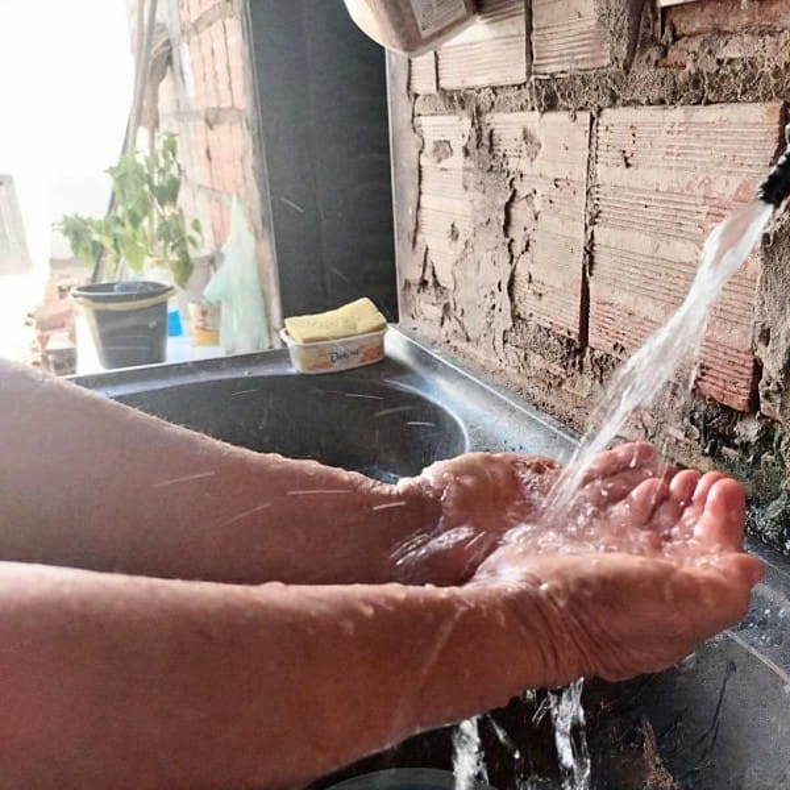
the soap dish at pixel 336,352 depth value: 1115 mm
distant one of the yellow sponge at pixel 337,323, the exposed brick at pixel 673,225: The yellow sponge
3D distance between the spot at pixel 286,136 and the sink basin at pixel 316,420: 447 mm
